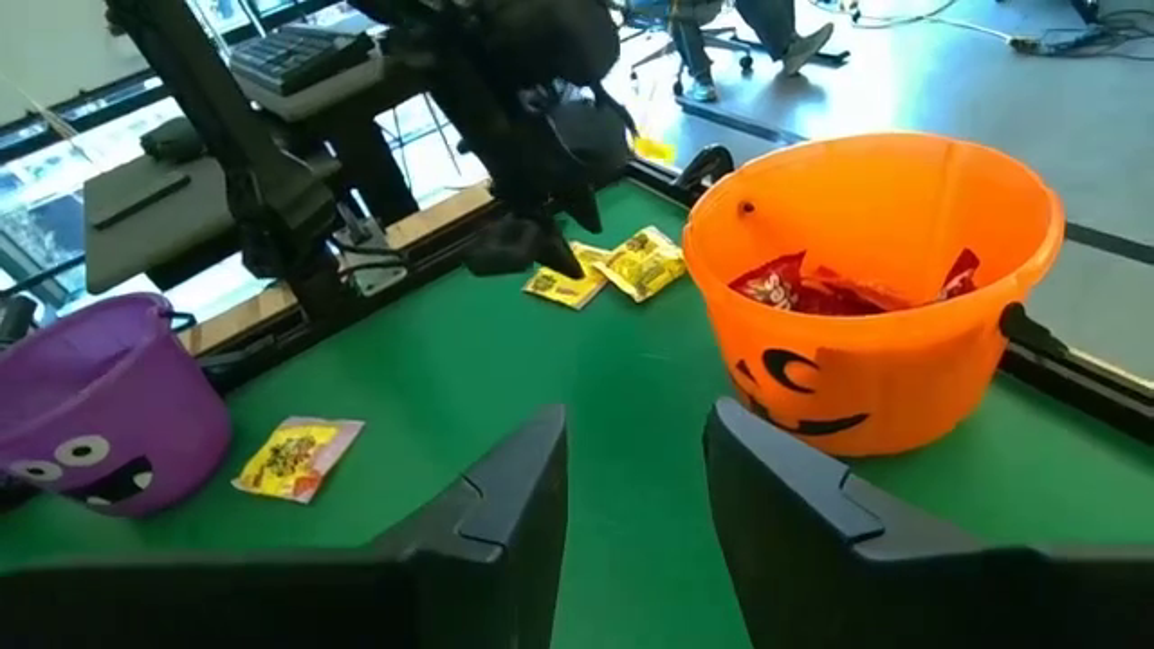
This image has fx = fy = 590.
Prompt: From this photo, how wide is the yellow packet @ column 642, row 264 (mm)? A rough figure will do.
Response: 66

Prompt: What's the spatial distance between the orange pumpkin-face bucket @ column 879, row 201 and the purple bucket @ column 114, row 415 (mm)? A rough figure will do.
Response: 536

